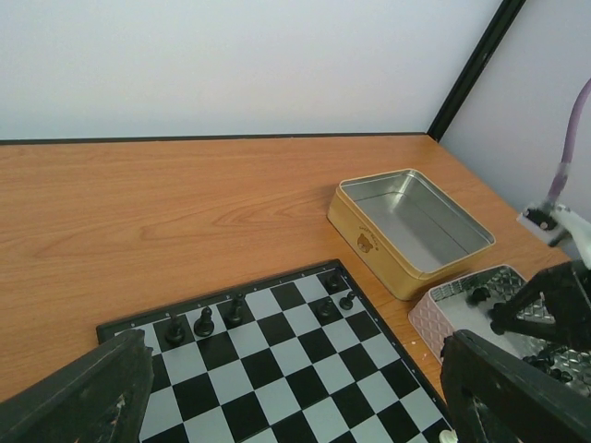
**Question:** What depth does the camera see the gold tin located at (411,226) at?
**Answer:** roughly 58.3cm

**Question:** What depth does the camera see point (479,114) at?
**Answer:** roughly 82.8cm

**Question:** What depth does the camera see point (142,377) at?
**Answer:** roughly 9.6cm

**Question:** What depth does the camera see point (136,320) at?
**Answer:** roughly 33.7cm

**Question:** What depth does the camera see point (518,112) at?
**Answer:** roughly 75.3cm

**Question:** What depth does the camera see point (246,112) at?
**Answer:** roughly 65.6cm

